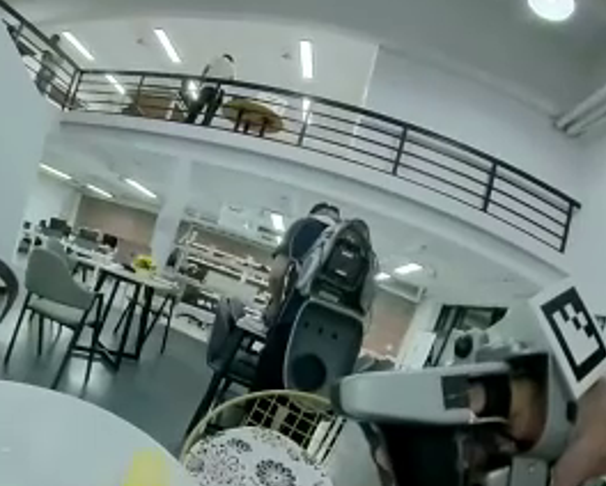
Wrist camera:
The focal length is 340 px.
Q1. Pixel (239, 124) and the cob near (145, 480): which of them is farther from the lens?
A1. pixel (239, 124)

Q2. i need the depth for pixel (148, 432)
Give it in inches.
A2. ~64.0 inches

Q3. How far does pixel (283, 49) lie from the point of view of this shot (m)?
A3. ~6.270 meters

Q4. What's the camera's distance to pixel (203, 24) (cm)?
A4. ~595.2 centimeters

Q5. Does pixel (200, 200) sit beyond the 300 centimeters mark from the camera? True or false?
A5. true

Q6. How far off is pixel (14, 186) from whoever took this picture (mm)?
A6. ~2646 millimeters

